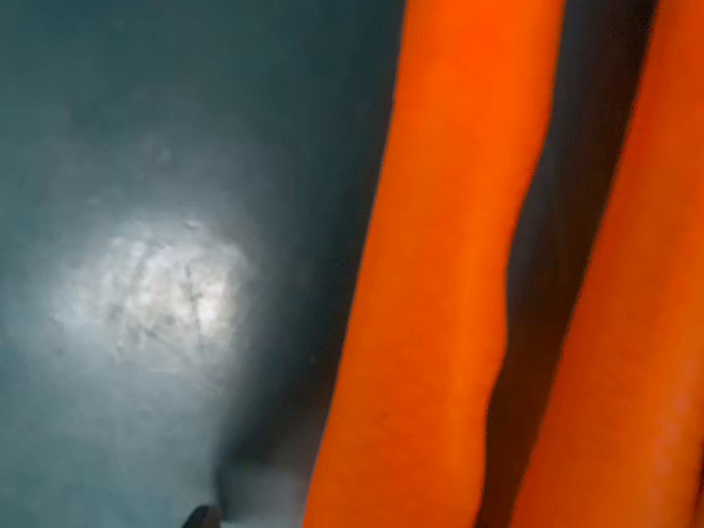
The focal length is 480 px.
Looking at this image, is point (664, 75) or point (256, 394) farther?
point (256, 394)

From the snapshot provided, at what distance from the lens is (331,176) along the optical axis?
2.77 inches

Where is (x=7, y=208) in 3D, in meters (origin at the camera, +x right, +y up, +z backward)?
(-0.056, 0.008, -0.072)

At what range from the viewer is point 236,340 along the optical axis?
8.1 cm

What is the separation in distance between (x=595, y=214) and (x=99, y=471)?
0.10 m

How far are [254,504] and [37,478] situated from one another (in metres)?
0.05

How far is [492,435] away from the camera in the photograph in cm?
8.6

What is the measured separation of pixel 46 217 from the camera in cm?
7.3

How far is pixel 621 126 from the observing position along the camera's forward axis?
0.223ft

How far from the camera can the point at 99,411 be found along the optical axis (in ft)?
0.29

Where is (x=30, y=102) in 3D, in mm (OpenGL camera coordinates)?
(-48, 22, -66)

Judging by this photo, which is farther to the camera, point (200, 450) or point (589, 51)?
point (200, 450)

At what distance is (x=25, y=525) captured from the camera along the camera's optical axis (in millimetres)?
100

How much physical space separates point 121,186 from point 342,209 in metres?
0.03

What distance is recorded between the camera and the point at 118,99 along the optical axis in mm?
66

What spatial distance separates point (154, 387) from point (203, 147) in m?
0.04

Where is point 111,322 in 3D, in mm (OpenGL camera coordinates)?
(-43, -10, -80)

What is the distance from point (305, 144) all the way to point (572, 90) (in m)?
0.04

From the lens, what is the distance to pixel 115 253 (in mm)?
75

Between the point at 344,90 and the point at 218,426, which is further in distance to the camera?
the point at 218,426
